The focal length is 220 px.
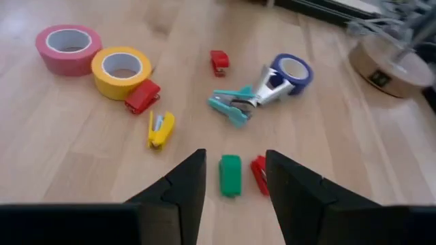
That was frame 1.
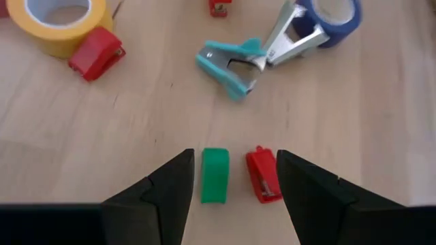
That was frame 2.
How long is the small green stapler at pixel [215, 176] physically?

Roughly 3.7 centimeters at its longest.

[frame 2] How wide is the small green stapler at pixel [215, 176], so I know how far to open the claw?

About 1.9 centimeters.

